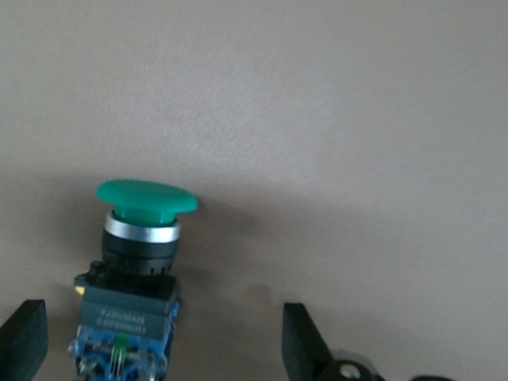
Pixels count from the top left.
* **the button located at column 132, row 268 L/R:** Left.
